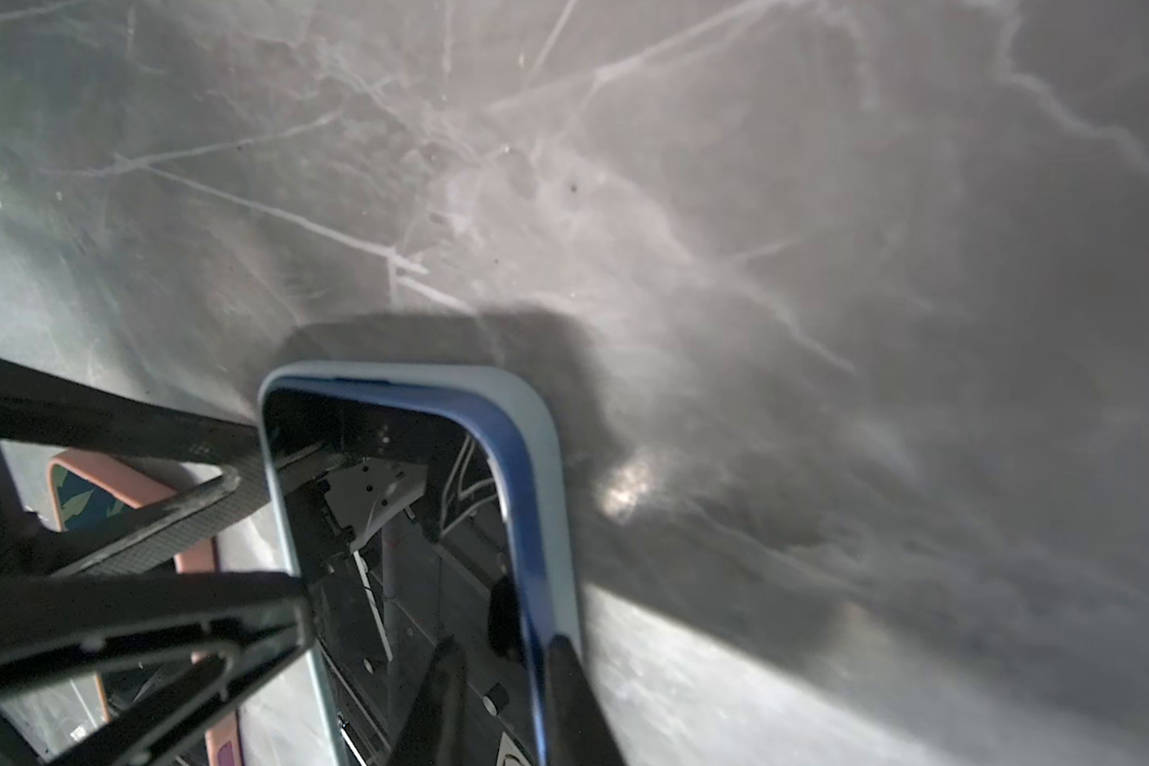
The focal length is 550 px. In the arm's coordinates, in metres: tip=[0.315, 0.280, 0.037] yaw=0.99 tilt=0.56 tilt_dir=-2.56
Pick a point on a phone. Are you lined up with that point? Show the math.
Phone: at (425, 536)
Where the gripper would land: (517, 625)
Error right in the image ≈ -0.023 m
Error up in the image ≈ 0.009 m
Image right, in the arm's axes = (cos(yaw), sin(yaw)) = (cos(0.99), sin(0.99)) = (0.549, 0.836)
Image up, in the arm's axes = (-sin(yaw), cos(yaw)) = (-0.836, 0.549)
Move = error right × image right + error up × image up = -0.023 × (0.549, 0.836) + 0.009 × (-0.836, 0.549) = (-0.020, -0.014) m
Target = tip + move = (0.315, 0.280) + (-0.020, -0.014) = (0.295, 0.266) m
Length of the move = √((-0.020)² + (-0.014)²) = 0.024 m
Lined up (within 0.02 m)? 0.024 ≥ 0.02, so no
